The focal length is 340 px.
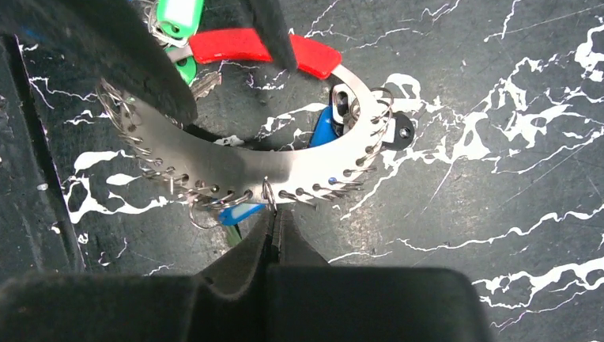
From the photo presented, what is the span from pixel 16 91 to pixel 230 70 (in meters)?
0.122

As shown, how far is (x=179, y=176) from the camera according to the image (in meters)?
0.168

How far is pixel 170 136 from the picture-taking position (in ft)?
0.552

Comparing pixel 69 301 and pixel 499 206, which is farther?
pixel 499 206

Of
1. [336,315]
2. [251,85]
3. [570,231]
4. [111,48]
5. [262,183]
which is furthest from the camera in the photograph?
[570,231]

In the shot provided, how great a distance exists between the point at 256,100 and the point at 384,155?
8.0 cm

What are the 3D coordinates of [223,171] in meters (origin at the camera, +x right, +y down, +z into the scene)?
(-0.039, 0.000, 0.168)

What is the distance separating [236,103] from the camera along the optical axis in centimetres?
19.4

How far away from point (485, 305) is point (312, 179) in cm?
14.5

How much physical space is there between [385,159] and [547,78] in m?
0.105

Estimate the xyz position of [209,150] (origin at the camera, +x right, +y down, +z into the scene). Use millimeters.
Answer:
(-46, -10, 169)

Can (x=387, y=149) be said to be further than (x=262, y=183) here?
Yes

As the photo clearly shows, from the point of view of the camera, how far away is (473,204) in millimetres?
208

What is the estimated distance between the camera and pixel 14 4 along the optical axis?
6.2cm

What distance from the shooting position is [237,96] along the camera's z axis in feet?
0.634

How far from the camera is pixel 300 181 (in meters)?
0.168

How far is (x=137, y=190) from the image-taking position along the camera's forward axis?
197 millimetres

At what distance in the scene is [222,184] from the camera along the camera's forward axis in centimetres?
16.7

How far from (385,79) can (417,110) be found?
0.084ft

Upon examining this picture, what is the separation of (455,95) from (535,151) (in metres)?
0.060

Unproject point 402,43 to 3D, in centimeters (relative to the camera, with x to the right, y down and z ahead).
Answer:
(5.7, -7.2, 19.5)

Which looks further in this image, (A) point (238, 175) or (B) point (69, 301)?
(A) point (238, 175)

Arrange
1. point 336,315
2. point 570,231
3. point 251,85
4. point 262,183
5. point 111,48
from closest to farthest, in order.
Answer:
point 336,315 < point 111,48 < point 262,183 < point 251,85 < point 570,231
